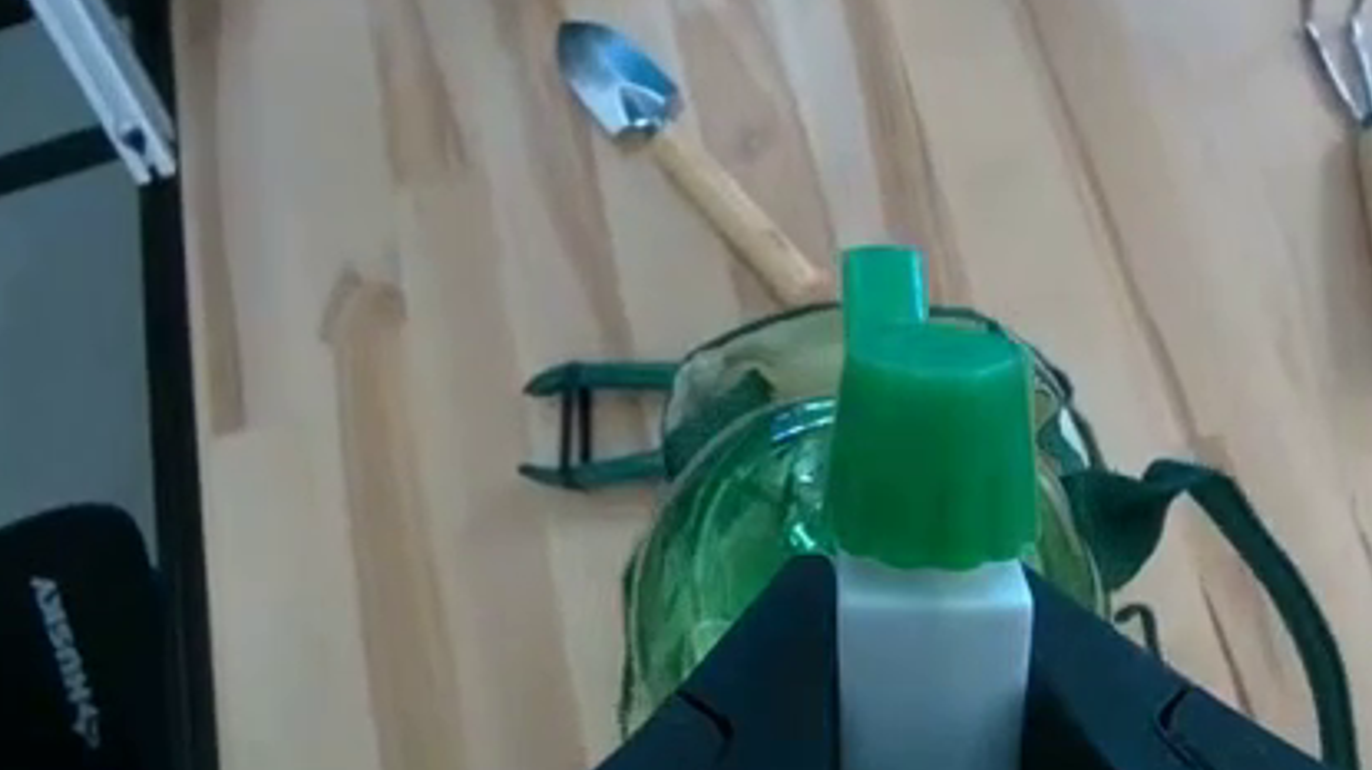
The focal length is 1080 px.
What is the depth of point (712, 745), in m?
0.067
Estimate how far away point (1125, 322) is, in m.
0.388
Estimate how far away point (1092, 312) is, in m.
0.390
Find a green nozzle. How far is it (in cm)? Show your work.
Location: (924, 454)
Edge pixels: (836, 404), (1034, 416)
Span in the image = √((1034 − 836)² + (416 − 404)²) = 198 px
Real span ≈ 1.6 cm
Depth = focal length × real span ÷ span in the image = 1080 × 1.6 ÷ 198 = 8.7 cm
